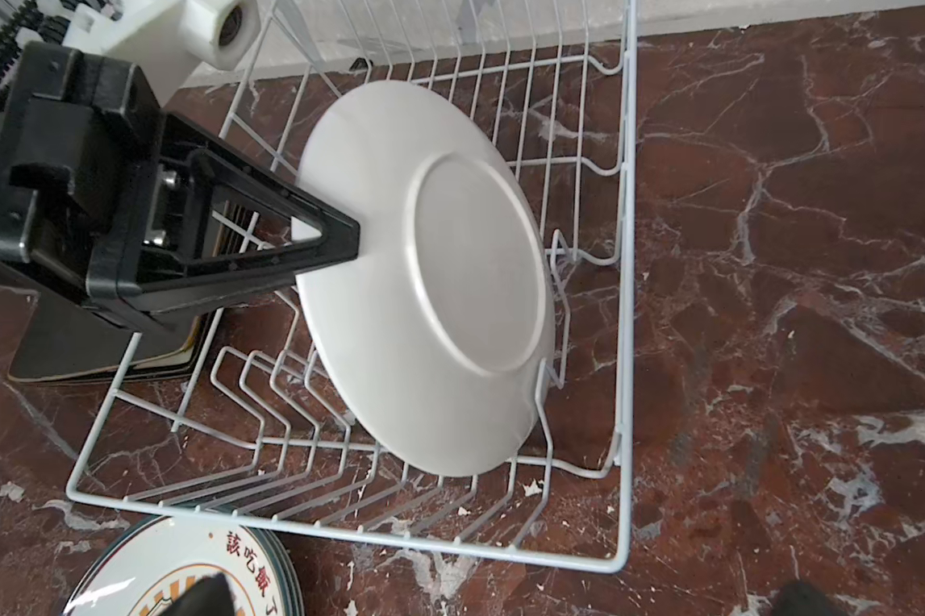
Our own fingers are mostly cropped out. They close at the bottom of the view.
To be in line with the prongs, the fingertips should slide 21 cm to the left.
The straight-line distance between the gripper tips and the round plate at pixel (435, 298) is 18 cm.
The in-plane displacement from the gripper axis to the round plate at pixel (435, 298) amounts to 3 cm to the left and 4 cm down.
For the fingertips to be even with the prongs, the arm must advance 33 cm.
